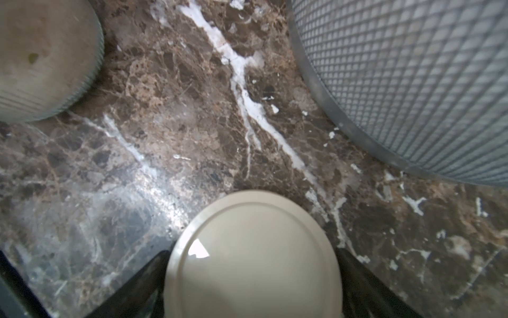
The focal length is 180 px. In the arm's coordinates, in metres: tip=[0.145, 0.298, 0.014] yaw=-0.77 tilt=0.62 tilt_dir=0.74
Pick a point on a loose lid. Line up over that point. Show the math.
Loose lid: at (253, 242)
Going straight down, the gripper lands at: (254, 259)
Error right in the image ≈ -0.001 m
Error up in the image ≈ 0.011 m
Image right, in the arm's axes = (cos(yaw), sin(yaw)) = (cos(-0.77), sin(-0.77)) = (0.718, -0.696)
Image up, in the arm's axes = (-sin(yaw), cos(yaw)) = (0.696, 0.718)
Move = error right × image right + error up × image up = -0.001 × (0.718, -0.696) + 0.011 × (0.696, 0.718) = (0.007, 0.009) m
Target = tip + move = (0.145, 0.298) + (0.007, 0.009) = (0.152, 0.307) m
Length of the move = √(0.007² + 0.009²) = 0.011 m
Lined up already (within 0.02 m)? 0.011 < 0.02, so yes
